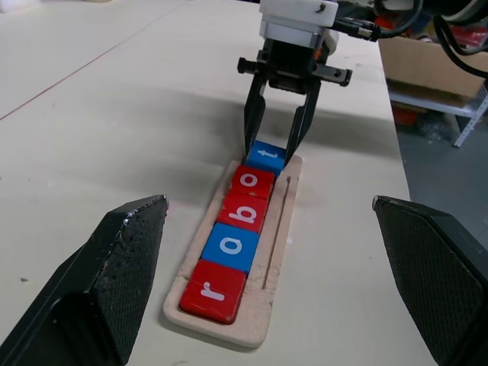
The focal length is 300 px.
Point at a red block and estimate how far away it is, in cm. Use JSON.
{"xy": [214, 289], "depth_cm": 18.5}
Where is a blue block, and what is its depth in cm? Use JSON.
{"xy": [231, 245], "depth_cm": 20.8}
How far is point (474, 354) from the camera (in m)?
0.06
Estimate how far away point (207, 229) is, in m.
0.22
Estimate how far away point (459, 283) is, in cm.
6.3
